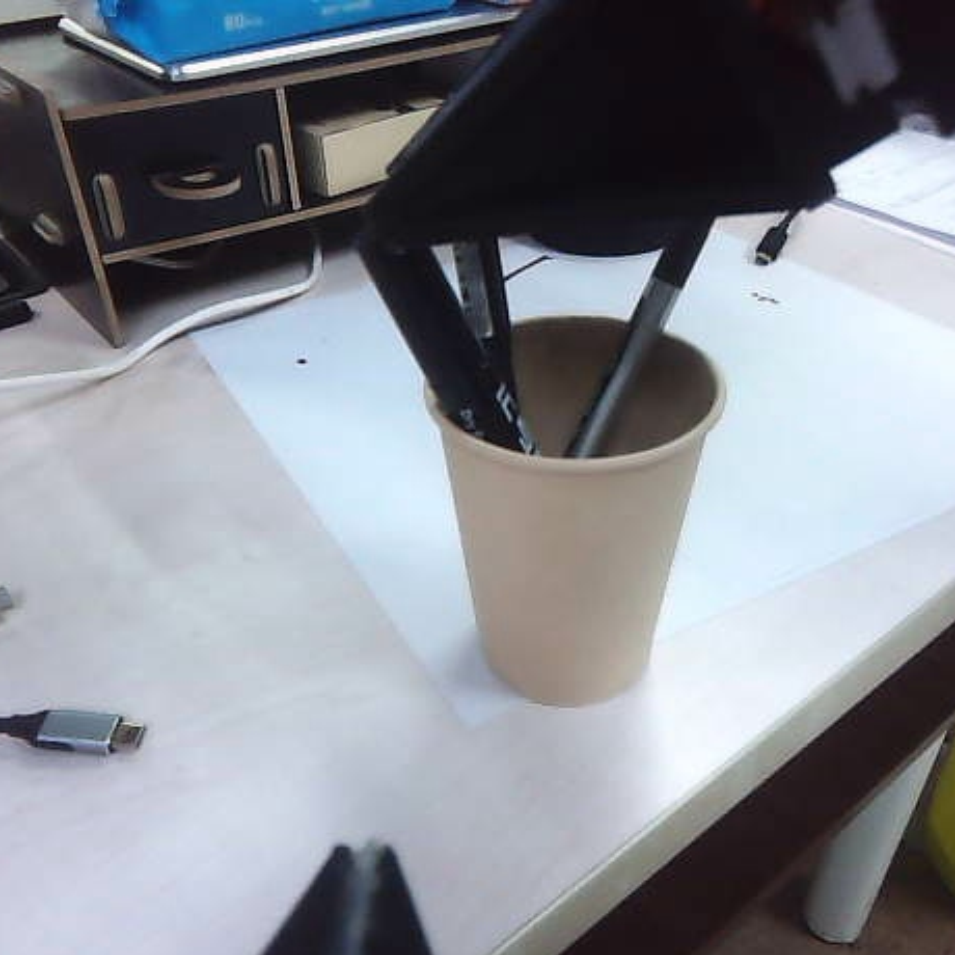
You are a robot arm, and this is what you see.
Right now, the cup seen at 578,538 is 14 centimetres from the gripper tips.
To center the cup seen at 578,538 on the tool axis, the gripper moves 4 centimetres right and 4 centimetres down.
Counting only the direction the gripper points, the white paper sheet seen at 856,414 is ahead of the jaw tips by 30 centimetres.
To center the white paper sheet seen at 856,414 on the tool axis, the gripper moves 17 centimetres right and 8 centimetres down.
